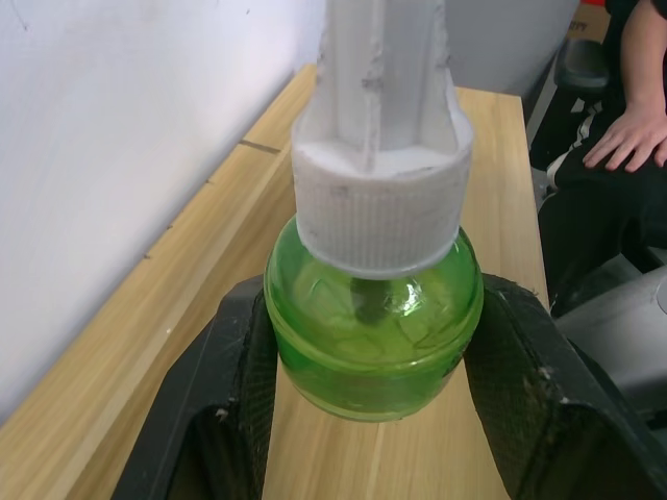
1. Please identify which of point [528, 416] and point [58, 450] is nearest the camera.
Looks like point [528, 416].
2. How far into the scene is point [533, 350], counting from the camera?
It's roughly 2.5 in from the lens.
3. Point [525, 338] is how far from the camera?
Point [525, 338] sits about 2.6 in away.
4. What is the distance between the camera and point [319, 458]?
About 8.7 in.
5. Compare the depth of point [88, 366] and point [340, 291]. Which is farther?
Point [88, 366] is deeper.
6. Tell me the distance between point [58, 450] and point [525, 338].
Approximately 9.9 in.
